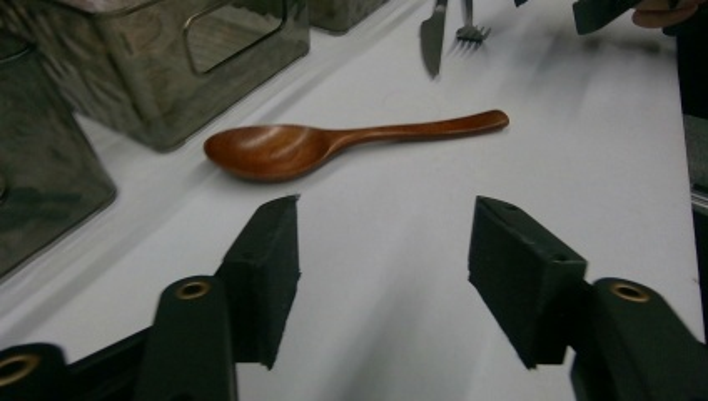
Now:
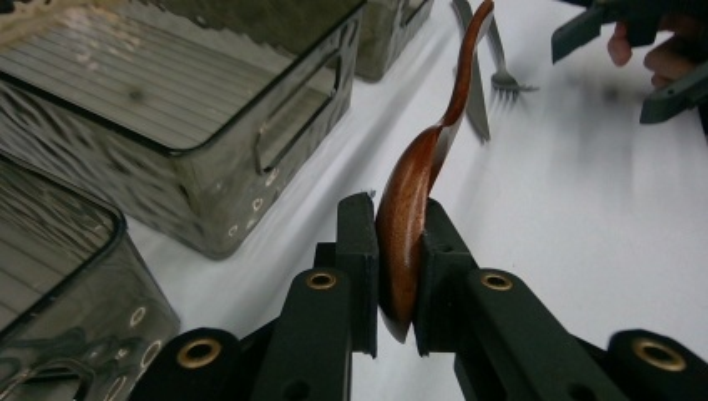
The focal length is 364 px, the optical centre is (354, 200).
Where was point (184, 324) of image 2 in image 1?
[120, 195]
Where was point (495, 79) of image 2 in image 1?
[460, 32]
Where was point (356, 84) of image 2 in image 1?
[319, 35]
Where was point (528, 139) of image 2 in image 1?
[482, 76]
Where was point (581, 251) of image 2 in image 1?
[514, 161]
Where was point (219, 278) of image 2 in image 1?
[159, 165]
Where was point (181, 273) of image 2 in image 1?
[128, 161]
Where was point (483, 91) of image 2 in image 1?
[444, 39]
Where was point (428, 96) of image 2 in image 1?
[389, 44]
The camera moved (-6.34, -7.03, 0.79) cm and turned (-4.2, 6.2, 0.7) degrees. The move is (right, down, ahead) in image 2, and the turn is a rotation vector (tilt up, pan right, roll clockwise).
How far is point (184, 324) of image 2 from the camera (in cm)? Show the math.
Match in image 1: (120, 195)
Lens distortion: small
Without the rotation = (120, 195) rotated by (4.2, -6.2, -0.7) degrees = (59, 170)
Parallax in y = 170 - 324 = -154 px
Pixels from centre = 170 - 200 = -30 px
Depth = (focal length * move down - pixels from centre * move ahead) / parallax = (364 * (-7.03) - (-30) * 0.79) / (-154) = (-2558.92 - (-23.7)) / (-154) = -2535.22 / (-154) = 16.5 cm
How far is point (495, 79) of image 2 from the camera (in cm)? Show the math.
Match in image 1: (460, 32)
Lens distortion: small
Without the rotation = (460, 32) rotated by (4.2, -6.2, -0.7) degrees = (419, 2)
Parallax in y = 2 - 79 = -77 px
Pixels from centre = 2 - 200 = -198 px
Depth = (focal length * move down - pixels from centre * move ahead) / parallax = (364 * (-7.03) - (-198) * 0.79) / (-77) = (-2558.92 - (-156.42)) / (-77) = -2402.5 / (-77) = 31.2 cm
